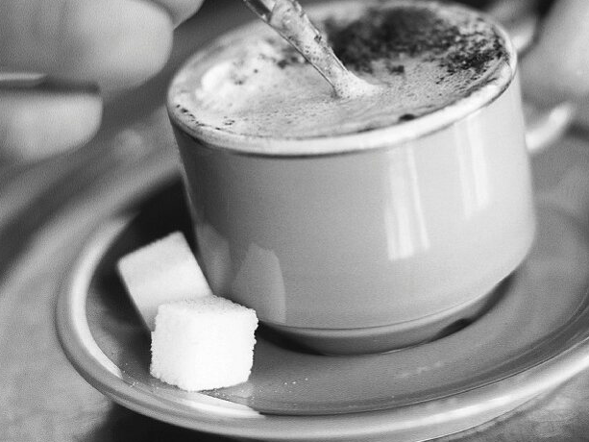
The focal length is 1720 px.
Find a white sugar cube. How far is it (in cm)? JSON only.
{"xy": [204, 343], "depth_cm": 33.9}
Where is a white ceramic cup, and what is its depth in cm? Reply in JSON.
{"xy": [361, 210], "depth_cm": 33.3}
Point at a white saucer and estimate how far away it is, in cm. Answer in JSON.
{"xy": [442, 377], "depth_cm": 34.1}
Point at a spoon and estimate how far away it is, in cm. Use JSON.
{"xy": [284, 17], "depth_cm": 35.0}
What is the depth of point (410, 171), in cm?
33.3
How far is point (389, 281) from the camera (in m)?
0.340
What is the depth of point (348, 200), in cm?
33.2
